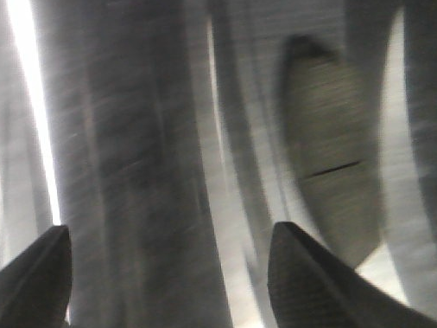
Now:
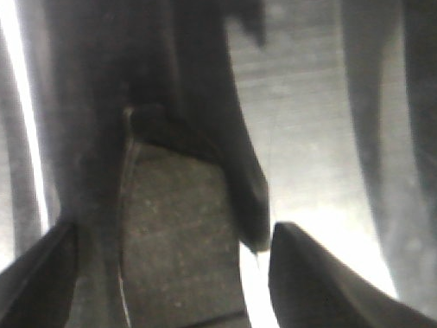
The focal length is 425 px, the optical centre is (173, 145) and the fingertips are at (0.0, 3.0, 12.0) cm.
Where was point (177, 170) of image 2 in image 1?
[326, 64]
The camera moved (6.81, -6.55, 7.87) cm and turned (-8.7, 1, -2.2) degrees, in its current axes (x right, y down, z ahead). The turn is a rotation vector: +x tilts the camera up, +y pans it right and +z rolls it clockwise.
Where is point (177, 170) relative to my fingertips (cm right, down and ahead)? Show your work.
In image 1: (326, 64)
Lens distortion: small
With the camera's turn undone = (326, 64) rotated by (8.7, -1, 2.2) degrees = (328, 1)
Shift in y = 1 − 170 = -169 px
Pixels from centre = 1 − 145 = -144 px
Depth = (focal length × move down − pixels from centre × move ahead) / shift = (425 × (-6.55) − (-144) × 7.87) / (-169) = (-2783.75 − (-1133.28)) / (-169) = -1650.47 / (-169) = 9.8 cm
Right of the camera = (x − centre x) × depth / focal length = (177 − 173) × 9.8 / 425 = 0.1 cm
Down from the camera = (y − centre y) × depth / focal length = (170 − 145) × 9.8 / 425 = 0.6 cm
From the fingertips = (right, down, depth) − fingertips = (0.1, 0.6, 9.8) − (0.0, 3.0, 12.0) = (0.1, -2.4, -2.2) cm
Between the fingers? no
